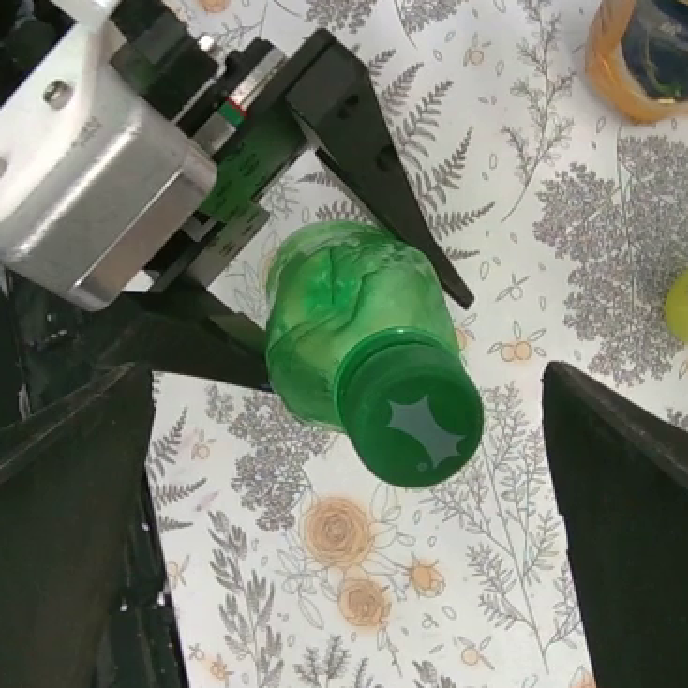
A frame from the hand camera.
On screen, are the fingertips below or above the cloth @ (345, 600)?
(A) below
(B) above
B
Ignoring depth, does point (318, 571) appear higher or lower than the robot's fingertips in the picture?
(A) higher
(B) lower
B
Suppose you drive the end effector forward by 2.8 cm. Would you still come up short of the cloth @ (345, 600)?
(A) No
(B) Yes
B
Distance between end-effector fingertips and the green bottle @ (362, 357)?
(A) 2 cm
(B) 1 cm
A
